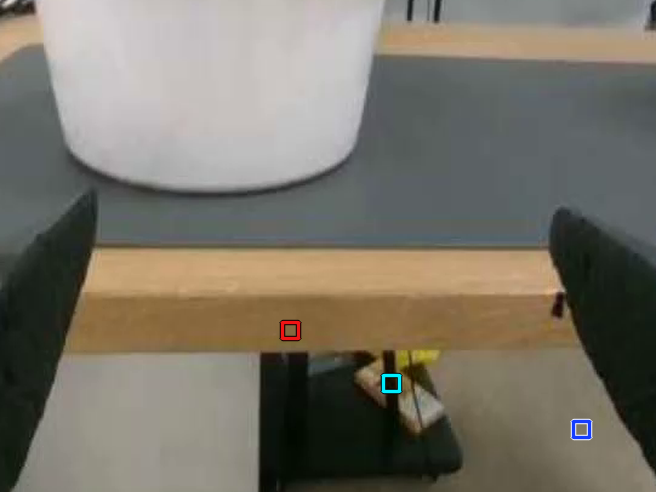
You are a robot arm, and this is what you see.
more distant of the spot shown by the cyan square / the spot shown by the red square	The spot shown by the cyan square
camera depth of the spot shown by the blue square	153.5 cm
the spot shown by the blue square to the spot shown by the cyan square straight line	53.8 cm
